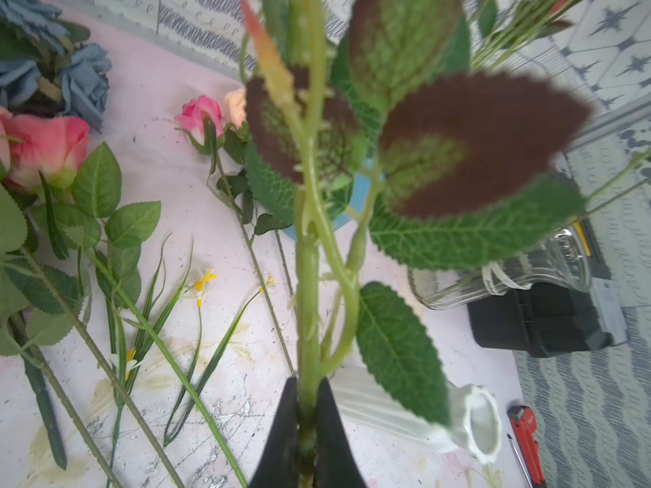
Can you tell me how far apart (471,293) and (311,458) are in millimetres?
419

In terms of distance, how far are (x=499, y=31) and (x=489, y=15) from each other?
0.049 ft

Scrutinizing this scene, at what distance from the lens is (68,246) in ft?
0.639

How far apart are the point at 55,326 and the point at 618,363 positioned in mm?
843

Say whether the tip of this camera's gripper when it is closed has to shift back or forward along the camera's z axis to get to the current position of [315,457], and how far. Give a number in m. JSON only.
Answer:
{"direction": "back", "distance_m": 0.027}

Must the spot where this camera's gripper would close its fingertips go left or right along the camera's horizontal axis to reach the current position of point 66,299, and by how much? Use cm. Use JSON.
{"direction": "left", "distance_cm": 19.1}

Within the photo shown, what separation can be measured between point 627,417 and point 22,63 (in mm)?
958

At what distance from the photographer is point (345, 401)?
0.329 meters

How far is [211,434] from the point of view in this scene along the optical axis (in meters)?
0.268

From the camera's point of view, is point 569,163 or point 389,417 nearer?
point 389,417

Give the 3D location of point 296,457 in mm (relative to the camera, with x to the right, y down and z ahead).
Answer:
(-7, 47, 65)

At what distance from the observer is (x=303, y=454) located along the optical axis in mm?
74

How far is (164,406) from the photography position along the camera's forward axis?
25.1 centimetres

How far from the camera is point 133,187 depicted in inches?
10.98

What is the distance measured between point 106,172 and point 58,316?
11.3 cm

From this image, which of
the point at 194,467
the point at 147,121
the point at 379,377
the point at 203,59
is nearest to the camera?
the point at 379,377

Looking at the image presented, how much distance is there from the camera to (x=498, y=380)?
57.7 cm

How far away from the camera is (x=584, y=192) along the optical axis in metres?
0.632

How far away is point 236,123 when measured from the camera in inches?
13.32

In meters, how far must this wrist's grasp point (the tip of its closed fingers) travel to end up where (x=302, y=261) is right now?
0.054

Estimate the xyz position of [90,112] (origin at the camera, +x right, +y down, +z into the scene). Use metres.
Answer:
(-0.219, -0.115, 0.237)

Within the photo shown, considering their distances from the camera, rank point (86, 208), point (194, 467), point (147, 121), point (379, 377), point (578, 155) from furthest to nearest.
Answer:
point (578, 155), point (147, 121), point (194, 467), point (86, 208), point (379, 377)

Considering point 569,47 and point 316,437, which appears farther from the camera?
point 569,47

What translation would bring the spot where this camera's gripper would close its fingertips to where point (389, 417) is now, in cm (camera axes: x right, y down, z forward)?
(6.7, 10.8, 17.6)

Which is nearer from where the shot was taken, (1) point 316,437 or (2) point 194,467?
(1) point 316,437

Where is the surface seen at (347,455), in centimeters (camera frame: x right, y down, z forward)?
(0.5, 4.6, 6.5)

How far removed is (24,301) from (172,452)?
0.173 m
